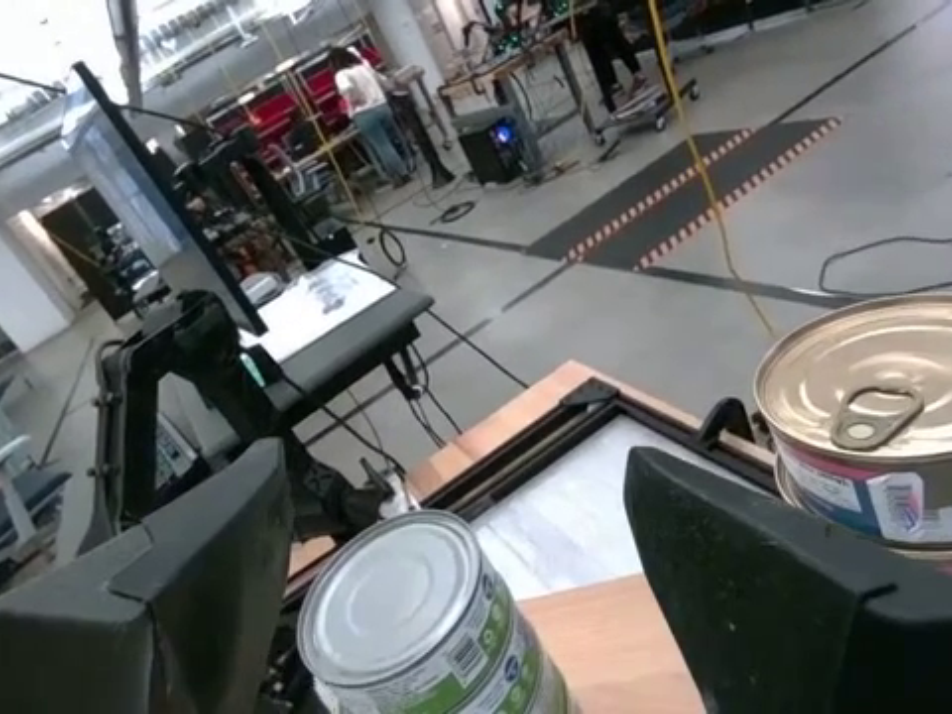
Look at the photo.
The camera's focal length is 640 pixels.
* **L/R offset to the gold-lidded tin at pixel (893, 385):** Right: 14.6 cm
* **the gold-lidded tin at pixel (893, 385) z-depth:** 20.4 cm
